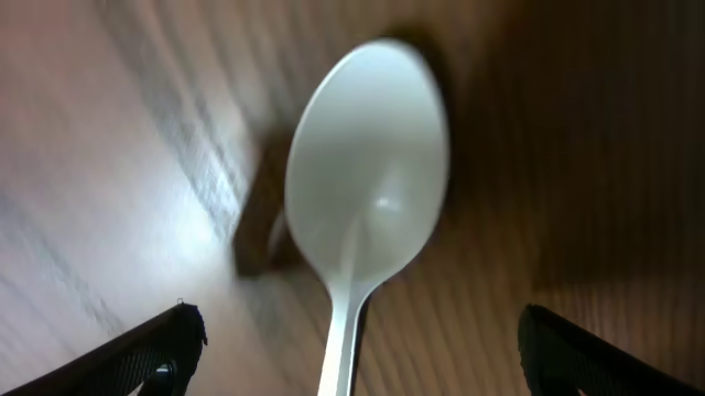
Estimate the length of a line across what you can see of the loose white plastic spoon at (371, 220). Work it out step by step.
Real size ≈ 3.9 cm
Edge pixels: (285, 203), (432, 232)
Size in the image = sqrt((432 - 285)^2 + (232 - 203)^2) = 150 px
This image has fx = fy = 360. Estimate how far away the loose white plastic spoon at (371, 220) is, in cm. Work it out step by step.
Distance from the camera = focal length * real size / size in the image = 360 * 3.9 / 150 = 9.4 cm
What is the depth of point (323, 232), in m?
0.095
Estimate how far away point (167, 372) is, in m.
0.083
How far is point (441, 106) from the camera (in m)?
0.082
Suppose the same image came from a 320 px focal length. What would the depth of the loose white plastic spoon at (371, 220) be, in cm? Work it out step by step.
Distance from the camera = focal length * real size / size in the image = 320 * 3.9 / 150 = 8.3 cm
